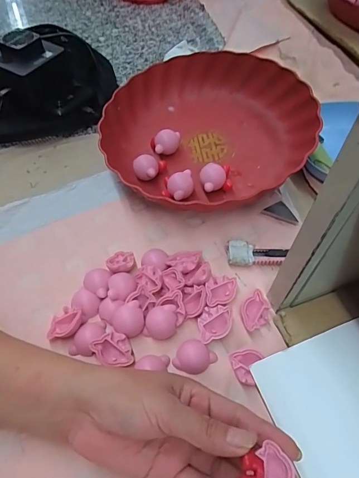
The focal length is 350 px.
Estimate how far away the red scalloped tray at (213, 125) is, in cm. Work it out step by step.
Endpoints: (99, 128), (322, 128)
Physical size ~ 27.9 cm
Size in pixels = 322 - 99 = 223 px
Depth = focal length * physical size / size in pixels = 350 * 27.9 / 223 = 43.8 cm
